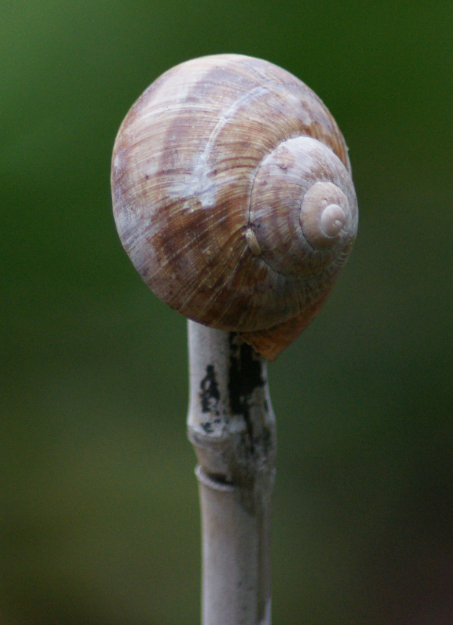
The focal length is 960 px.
[request] How far away does the snail shell sit from the point where this was shot (cm)?
[reply] 12.4 cm.
[request] Estimate the true distance between the snail shell at [234, 197] and the surface at [236, 426]. Use cm.
[reply] 3.7 cm.
[request] distance camera the surface at [236, 426]
Use cm.
[reply] 14.3 cm.
